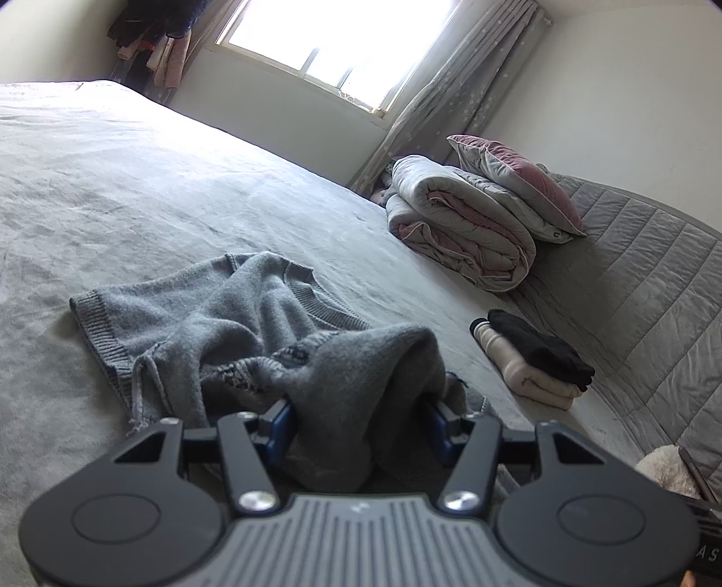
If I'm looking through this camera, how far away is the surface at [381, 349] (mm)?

125 millimetres.

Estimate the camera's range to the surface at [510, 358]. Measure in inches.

Roughly 19.7 inches from the viewpoint.

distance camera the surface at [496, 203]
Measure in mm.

Looks like 1031 millimetres.

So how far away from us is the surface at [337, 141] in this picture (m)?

Roughly 2.307 metres from the viewpoint.

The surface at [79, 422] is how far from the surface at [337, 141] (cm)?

Somewhere around 246.4 centimetres.

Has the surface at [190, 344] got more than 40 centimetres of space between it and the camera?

No

